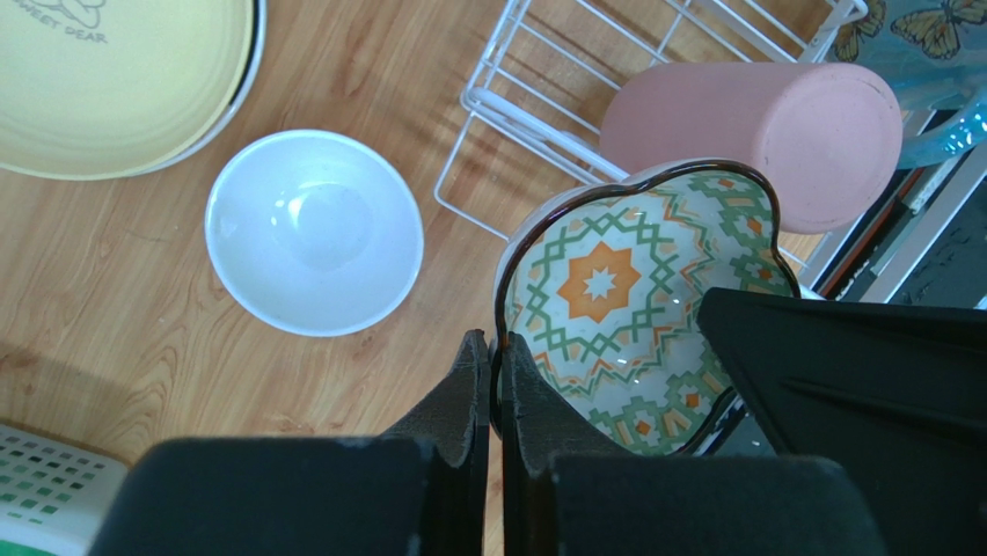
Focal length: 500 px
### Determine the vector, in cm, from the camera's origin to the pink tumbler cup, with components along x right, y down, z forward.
(10.3, -5.7, 17.3)

